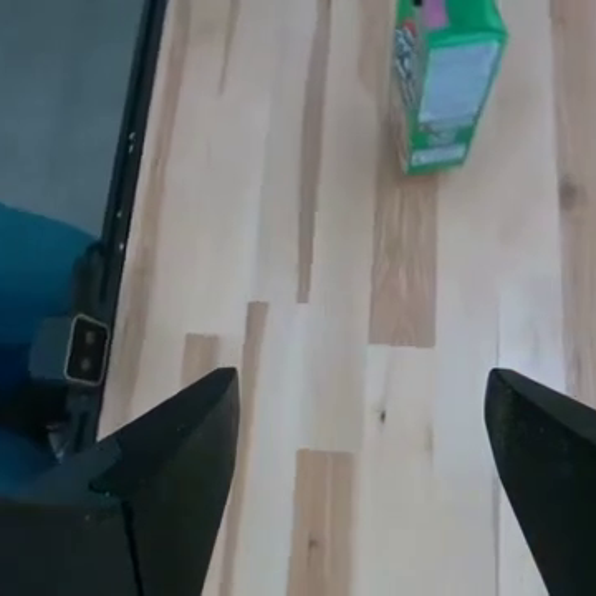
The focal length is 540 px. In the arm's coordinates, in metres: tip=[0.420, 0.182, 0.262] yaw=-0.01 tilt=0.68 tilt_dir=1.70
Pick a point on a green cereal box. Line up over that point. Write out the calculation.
Green cereal box: at (451, 33)
Going straight down, the gripper lands at: (377, 453)
Gap right in the picture ≈ 0.046 m
Gap up in the picture ≈ 0.203 m
Picture right, in the arm's axes = (cos(yaw), sin(yaw)) = (cos(-0.01), sin(-0.01)) = (1.000, -0.010)
Picture up, in the arm's axes = (-sin(yaw), cos(yaw)) = (0.010, 1.000)
Move = gap right × picture right + gap up × picture up = 0.046 × (1.000, -0.010) + 0.203 × (0.010, 1.000) = (0.048, 0.203) m
Target = tip + move = (0.420, 0.182) + (0.048, 0.203) = (0.468, 0.385) m
Distance to move = √(0.048² + 0.203²) = 0.209 m
Already lined up (within 0.02 m)? 0.209 ≥ 0.02, so no
